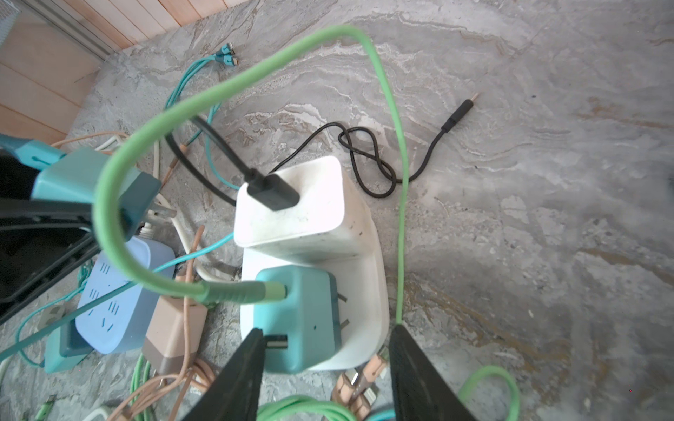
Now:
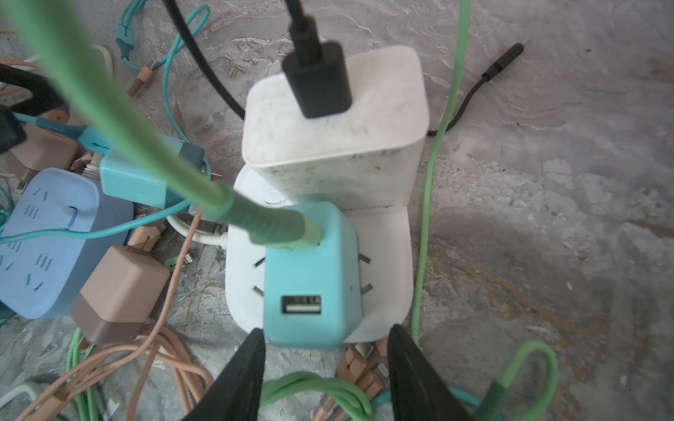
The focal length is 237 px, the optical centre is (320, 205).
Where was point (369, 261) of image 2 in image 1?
[346, 300]
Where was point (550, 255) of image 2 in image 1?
[511, 285]
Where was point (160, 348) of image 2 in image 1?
[196, 377]
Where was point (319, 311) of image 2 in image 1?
[286, 347]
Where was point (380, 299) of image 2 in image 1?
[355, 332]
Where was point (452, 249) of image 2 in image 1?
[425, 283]
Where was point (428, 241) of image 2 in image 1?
[404, 277]
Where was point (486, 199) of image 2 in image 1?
[452, 236]
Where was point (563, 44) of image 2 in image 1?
[511, 93]
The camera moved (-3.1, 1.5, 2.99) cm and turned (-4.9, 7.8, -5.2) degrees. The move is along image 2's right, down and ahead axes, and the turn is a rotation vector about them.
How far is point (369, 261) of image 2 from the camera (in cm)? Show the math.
Match in image 1: (346, 300)
Lens distortion: small
Without the rotation = (346, 300) rotated by (4.9, -7.8, 5.2) degrees = (306, 277)
Disparity in x = 306 - 369 = -63 px
Pixels from centre = 306 - 320 = -14 px
Depth = (focal length * move right - pixels from centre * move ahead) / disparity = (237 * (-3.1) - (-14) * 2.99) / (-63) = (-734.7 - (-41.86)) / (-63) = -692.84 / (-63) = 11.0 cm
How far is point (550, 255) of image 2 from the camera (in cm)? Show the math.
Match in image 1: (511, 285)
Lens distortion: small
Without the rotation = (511, 285) rotated by (4.9, -7.8, 5.2) degrees = (453, 271)
Disparity in x = 453 - 550 = -97 px
Pixels from centre = 453 - 320 = 133 px
Depth = (focal length * move right - pixels from centre * move ahead) / disparity = (237 * (-3.1) - 133 * 2.99) / (-97) = (-734.7 - 397.67) / (-97) = -1132.37 / (-97) = 11.7 cm
